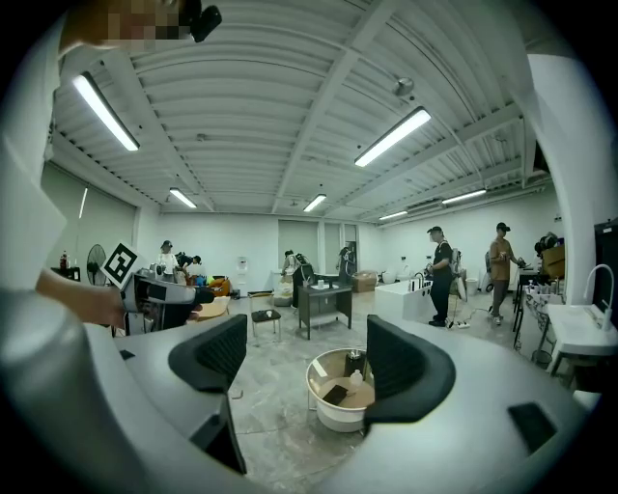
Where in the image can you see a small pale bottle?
(355, 378)

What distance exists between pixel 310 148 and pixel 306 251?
3891mm

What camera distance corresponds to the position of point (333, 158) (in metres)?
2.31

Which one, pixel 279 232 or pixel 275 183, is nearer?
pixel 275 183

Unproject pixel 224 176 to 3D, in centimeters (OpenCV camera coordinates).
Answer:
(-171.0, -145.7, 266.8)

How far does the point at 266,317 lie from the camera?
1.87m

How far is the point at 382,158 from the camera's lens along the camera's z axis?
2205 mm

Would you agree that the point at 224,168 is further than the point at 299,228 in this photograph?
No

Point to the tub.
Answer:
(327,417)

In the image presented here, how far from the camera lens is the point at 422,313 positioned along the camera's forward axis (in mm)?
2237

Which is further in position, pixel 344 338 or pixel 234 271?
pixel 234 271

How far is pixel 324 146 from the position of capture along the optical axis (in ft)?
6.53

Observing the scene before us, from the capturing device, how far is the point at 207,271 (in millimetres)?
4158

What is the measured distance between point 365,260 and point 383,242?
1327 millimetres

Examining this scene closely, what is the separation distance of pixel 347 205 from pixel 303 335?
12.160 ft

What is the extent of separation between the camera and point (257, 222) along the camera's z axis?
4926mm

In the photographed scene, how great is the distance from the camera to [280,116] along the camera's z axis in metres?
1.42

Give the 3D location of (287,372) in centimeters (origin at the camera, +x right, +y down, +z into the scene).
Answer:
(-20.1, 138.6, 127.6)

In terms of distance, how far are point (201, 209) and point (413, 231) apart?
759.2 cm
